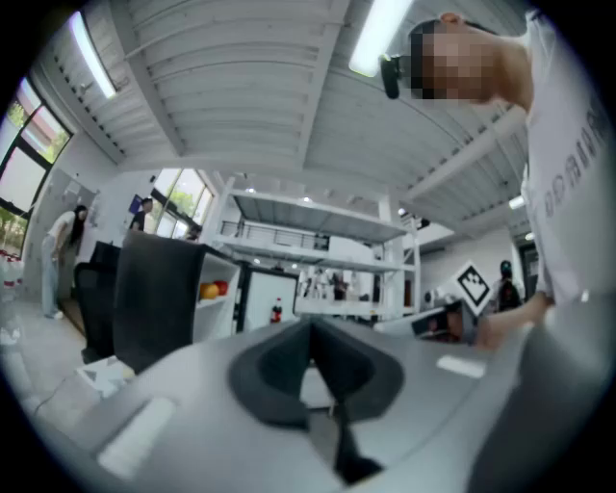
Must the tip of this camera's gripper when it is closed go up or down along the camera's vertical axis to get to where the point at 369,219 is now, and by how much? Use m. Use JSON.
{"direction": "up", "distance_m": 0.319}

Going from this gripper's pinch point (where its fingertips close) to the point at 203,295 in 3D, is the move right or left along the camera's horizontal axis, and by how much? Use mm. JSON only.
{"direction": "left", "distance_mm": 390}

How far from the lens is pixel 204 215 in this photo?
5.359 metres

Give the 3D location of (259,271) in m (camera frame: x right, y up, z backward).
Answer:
(-0.276, -0.132, -0.766)

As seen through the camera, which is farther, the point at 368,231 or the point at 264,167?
the point at 264,167

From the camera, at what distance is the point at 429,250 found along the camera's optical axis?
3.753 meters

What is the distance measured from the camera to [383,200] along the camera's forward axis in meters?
2.106

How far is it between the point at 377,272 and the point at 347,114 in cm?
189.6

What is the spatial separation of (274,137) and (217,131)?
0.801m

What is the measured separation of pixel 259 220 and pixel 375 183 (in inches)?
72.65

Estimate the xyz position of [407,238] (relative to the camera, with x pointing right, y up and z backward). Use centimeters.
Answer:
(281.2, 25.4, -371.4)

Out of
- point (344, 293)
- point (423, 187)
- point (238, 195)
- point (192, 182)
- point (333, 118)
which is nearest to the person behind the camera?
point (238, 195)

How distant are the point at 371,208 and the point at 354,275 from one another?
2.250 meters

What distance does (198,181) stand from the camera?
173.59 inches

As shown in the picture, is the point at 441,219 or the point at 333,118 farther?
the point at 441,219

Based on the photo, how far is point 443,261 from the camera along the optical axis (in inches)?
130.09

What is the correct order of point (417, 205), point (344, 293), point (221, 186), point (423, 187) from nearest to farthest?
1. point (423, 187)
2. point (417, 205)
3. point (344, 293)
4. point (221, 186)

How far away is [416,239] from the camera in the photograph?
138.0cm

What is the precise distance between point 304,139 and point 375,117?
2.667ft

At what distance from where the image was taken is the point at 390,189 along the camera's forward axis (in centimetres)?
206.5

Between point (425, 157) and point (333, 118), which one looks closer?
point (333, 118)

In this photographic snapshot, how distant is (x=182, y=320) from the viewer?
0.283 m

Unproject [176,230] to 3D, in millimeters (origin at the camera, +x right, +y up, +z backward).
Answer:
(-4578, 569, -3946)

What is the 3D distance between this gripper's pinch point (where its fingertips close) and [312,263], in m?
1.561

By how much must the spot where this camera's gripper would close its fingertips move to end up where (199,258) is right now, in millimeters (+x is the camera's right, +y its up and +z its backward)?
(-299, 23, -220)

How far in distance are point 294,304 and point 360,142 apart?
1916 millimetres

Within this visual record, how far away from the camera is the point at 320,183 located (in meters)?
1.984
